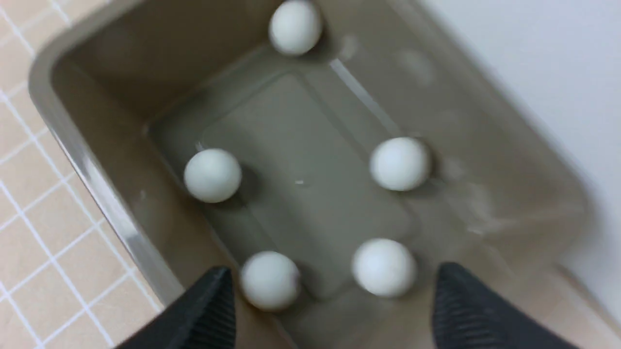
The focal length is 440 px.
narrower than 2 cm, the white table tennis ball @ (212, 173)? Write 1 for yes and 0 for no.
0
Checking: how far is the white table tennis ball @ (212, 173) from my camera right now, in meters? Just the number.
0.315
